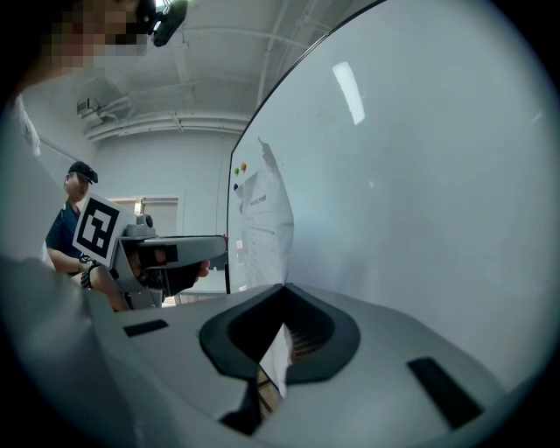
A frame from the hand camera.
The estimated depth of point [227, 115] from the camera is 58.7 inches.
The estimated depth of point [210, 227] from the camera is 67.7 inches.
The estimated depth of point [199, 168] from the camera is 67.8 inches.
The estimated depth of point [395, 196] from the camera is 3.7 inches.
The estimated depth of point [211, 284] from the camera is 64.0 inches.
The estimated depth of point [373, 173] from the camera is 4.3 inches.
